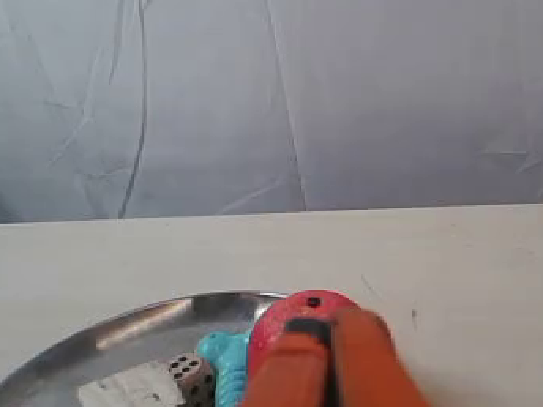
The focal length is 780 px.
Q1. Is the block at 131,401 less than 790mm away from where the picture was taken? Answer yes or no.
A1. yes

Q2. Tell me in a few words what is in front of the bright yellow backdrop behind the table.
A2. The backdrop is grey, not yellow.

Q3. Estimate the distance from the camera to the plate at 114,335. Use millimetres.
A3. 575mm

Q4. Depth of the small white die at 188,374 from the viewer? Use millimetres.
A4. 478mm

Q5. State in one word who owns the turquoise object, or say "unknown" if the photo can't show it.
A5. Unknown

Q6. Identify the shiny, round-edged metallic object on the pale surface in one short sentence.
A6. It is a metal plate or tray.

